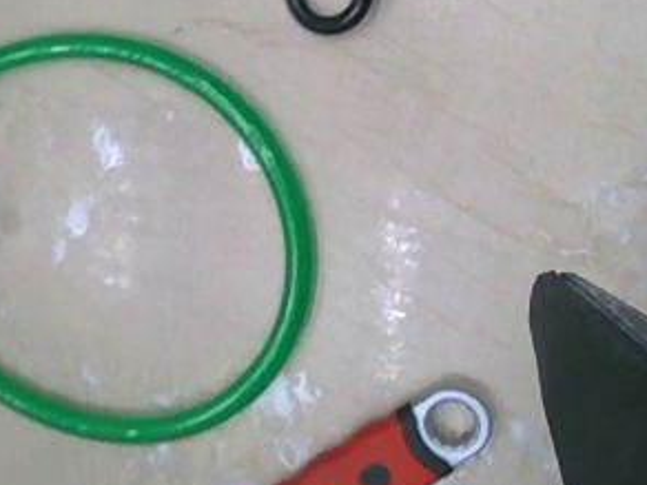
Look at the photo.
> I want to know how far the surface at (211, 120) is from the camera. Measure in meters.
0.413 m
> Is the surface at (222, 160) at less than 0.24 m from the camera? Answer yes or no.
no
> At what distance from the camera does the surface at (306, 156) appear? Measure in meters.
0.408 m
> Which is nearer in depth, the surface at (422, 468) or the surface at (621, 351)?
the surface at (621, 351)
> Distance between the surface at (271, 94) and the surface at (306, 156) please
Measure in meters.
0.031 m
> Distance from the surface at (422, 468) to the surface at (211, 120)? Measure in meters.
0.172 m
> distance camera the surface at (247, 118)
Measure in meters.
0.401 m
